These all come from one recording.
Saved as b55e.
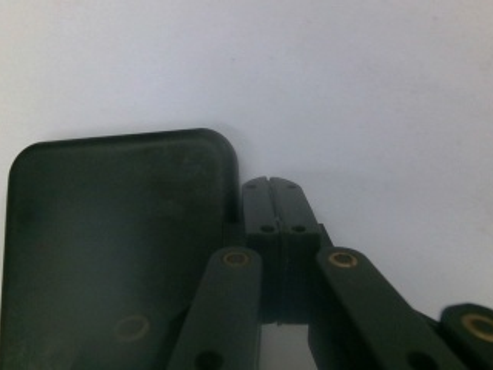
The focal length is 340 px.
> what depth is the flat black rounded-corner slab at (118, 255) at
Maybe 85 millimeters.
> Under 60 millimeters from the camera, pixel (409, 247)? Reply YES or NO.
NO
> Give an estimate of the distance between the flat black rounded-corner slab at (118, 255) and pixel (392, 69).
About 108 millimeters, straight-line.
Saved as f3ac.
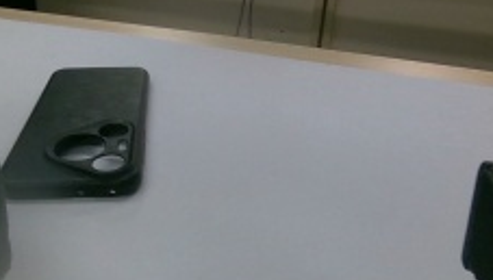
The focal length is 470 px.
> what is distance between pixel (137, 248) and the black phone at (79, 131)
They're about 99 millimeters apart.
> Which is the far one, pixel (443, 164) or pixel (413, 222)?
That would be pixel (443, 164).
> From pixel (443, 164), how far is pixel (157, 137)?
My estimate is 174 millimeters.
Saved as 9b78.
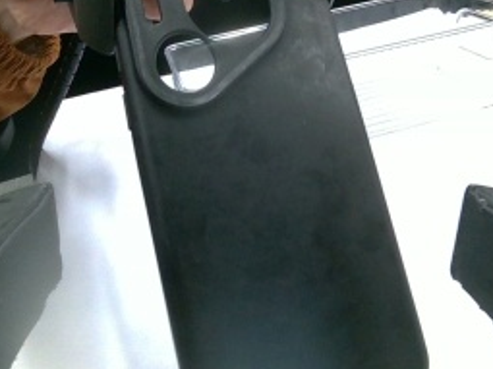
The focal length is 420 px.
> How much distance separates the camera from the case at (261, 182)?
About 125 millimeters.
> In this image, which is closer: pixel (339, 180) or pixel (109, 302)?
Pixel (339, 180) is nearer.
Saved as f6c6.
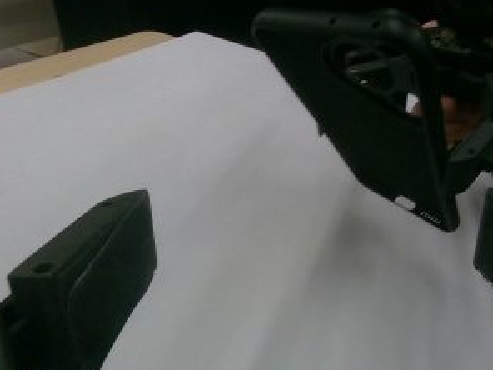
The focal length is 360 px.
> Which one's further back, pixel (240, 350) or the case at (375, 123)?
Pixel (240, 350) is farther.
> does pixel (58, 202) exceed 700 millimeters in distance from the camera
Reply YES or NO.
NO
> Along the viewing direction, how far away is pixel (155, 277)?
Approximately 235 millimeters.
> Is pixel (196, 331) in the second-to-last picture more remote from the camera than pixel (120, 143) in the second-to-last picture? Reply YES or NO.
NO
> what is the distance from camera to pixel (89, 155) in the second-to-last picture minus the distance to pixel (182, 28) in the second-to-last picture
It's 239 millimeters deeper.
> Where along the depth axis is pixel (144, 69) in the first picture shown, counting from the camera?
The camera is 123 millimeters from pixel (144, 69) in the first picture shown.
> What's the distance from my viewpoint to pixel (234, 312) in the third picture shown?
Its depth is about 120 millimeters.
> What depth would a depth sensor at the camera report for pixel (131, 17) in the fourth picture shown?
1403 millimeters from the camera.
